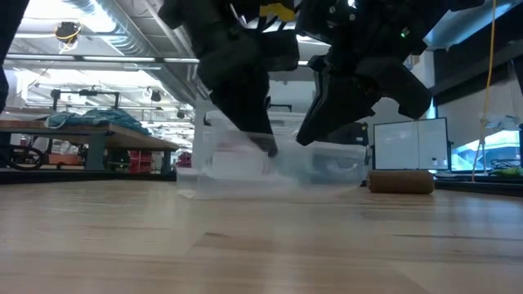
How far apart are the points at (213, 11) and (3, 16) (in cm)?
31.8
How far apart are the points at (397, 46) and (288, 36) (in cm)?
11.0
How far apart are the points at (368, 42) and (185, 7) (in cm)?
20.2
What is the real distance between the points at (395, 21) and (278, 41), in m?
0.114
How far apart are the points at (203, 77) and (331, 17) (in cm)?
11.5
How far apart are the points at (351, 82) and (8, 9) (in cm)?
47.6
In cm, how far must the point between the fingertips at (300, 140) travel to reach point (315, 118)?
3.3
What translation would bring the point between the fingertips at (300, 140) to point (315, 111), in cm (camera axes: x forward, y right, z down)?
-2.1, 1.3, -2.9
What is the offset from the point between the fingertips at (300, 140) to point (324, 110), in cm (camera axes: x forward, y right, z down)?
-2.4, 2.1, -2.9
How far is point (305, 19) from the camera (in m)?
0.236
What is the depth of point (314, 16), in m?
0.232
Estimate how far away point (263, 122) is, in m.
0.283
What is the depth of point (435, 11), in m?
0.235
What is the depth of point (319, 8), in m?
0.221
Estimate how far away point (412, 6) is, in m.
0.232
